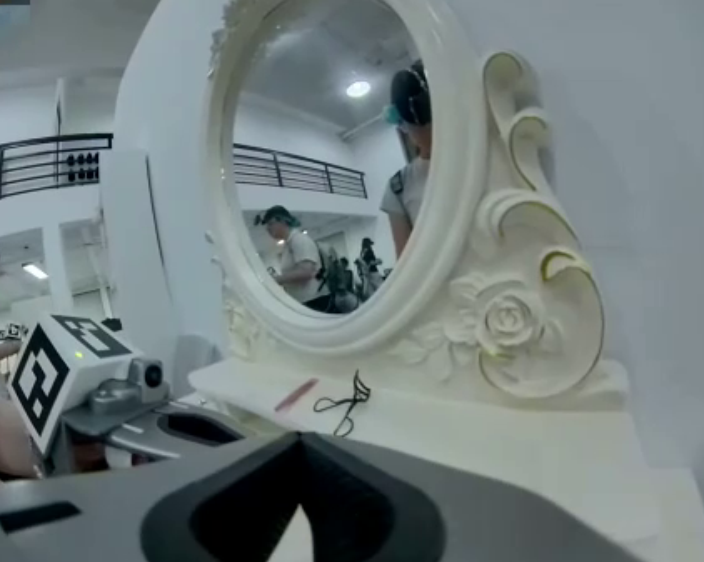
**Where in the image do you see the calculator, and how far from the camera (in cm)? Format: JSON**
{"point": null, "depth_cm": null}

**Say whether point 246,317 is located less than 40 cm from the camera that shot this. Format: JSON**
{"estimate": false}

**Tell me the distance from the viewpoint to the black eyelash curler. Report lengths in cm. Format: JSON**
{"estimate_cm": 28.5}

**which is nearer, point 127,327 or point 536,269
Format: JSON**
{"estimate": "point 536,269"}

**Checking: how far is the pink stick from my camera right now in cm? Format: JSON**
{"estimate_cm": 33.4}

